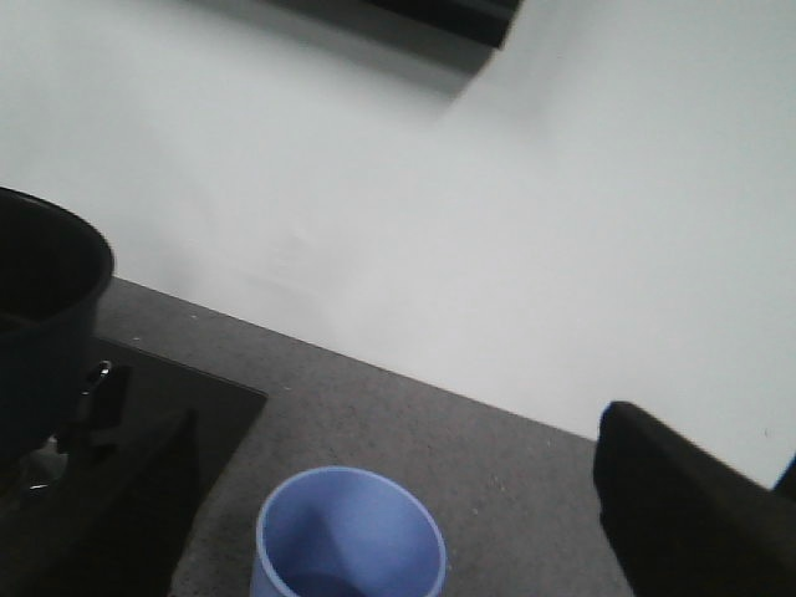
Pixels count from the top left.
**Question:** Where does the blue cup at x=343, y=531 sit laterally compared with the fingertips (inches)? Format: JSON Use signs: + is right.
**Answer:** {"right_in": -1.1}

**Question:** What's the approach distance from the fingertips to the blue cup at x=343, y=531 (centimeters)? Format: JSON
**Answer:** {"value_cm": 14.6}

